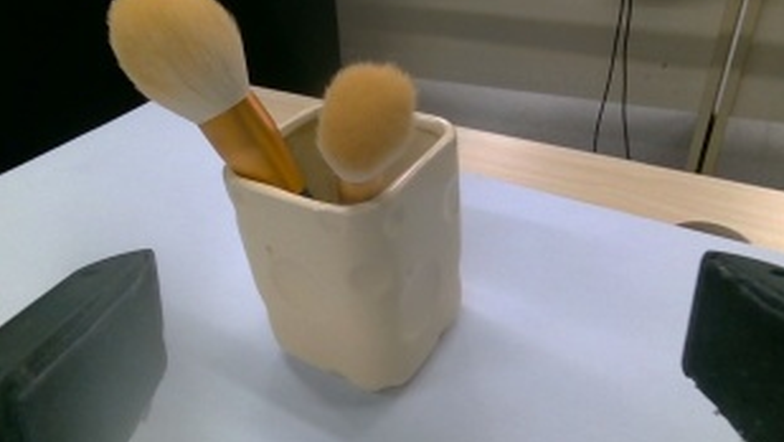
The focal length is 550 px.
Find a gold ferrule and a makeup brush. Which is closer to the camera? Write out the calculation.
Gold ferrule: at (244, 135), depth ≈ 21.2 cm
Makeup brush: at (173, 29), depth ≈ 18.7 cm
Comparison: 18.7 < 21.2
Answer: makeup brush
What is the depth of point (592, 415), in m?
0.238
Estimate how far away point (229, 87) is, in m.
0.202
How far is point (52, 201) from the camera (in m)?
0.445
